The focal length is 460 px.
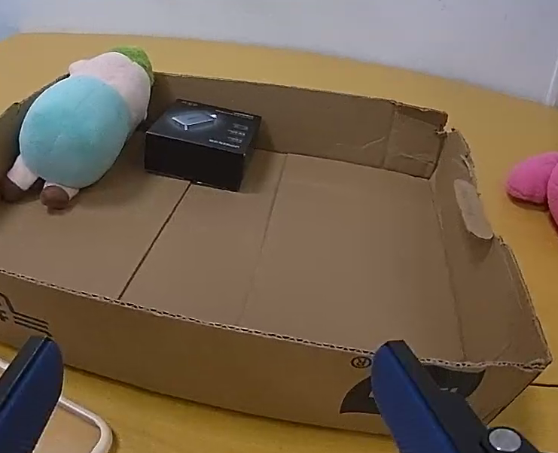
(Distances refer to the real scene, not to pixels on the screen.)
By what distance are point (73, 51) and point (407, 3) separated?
70.2 cm

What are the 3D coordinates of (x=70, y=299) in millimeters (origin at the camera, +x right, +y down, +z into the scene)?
(-105, 38, 214)

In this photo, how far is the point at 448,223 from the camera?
42.7 centimetres

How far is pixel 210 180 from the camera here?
449 millimetres

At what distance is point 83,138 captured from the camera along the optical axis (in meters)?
0.365

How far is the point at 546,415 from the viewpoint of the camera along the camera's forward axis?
27.7 centimetres

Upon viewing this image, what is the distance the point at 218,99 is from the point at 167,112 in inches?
2.67

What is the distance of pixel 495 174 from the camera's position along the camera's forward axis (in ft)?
1.888

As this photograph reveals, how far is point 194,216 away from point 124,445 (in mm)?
224

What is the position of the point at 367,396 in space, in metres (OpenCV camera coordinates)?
(0.048, 0.089, 0.228)

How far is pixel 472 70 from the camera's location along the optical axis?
92.5cm

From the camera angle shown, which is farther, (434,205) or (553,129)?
(553,129)

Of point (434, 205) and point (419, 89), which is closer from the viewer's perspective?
point (434, 205)

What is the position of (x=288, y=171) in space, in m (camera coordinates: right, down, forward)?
(0.010, -0.058, 0.493)

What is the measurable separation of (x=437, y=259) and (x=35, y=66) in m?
0.760

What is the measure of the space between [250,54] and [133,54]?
0.481 metres

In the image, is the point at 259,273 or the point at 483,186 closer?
the point at 259,273

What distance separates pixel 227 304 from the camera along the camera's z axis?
1.076ft

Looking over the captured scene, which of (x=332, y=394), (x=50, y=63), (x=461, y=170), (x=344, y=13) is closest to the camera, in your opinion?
(x=332, y=394)

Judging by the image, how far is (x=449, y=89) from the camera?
86.3cm

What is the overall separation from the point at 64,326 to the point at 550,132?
874 mm

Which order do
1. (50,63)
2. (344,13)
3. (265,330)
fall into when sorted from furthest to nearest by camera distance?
(344,13)
(50,63)
(265,330)

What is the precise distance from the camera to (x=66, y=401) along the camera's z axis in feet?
0.790
